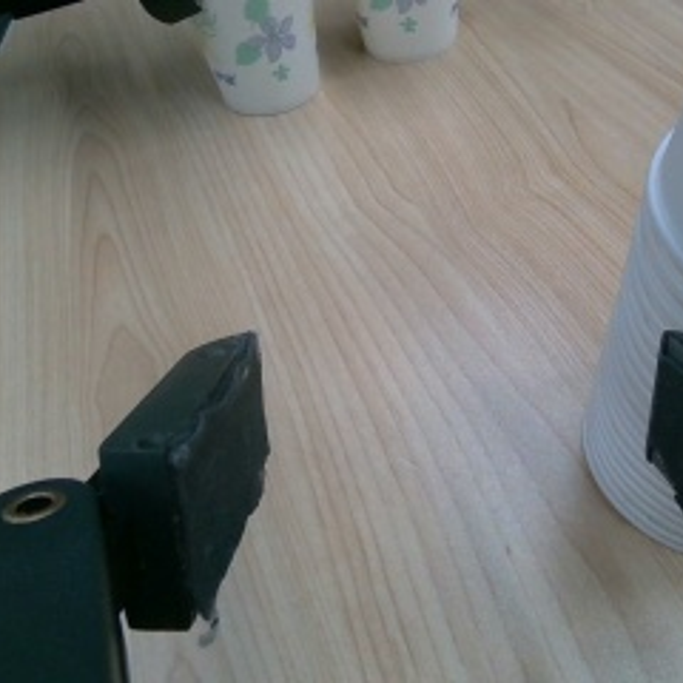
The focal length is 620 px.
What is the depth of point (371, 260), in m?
0.250
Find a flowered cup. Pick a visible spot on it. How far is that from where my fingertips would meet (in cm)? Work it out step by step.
Where the fingertips would meet: at (457, 377), depth: about 11.2 cm
Flowered cup: at (260, 35), depth: about 28.8 cm
Ahead = object depth - fingertip depth = 28.8 - 11.2 = 17.6 cm
Right of the fingertips: about -7.8 cm
Down from the fingertips: about -14.9 cm
Distance = sqrt(ahead^2 + right^2 + down^2) = sqrt(17.6^2 + (-7.8)^2 + (-14.9)^2) = 24.3 cm
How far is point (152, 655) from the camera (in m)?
0.167
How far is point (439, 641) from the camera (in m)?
0.162
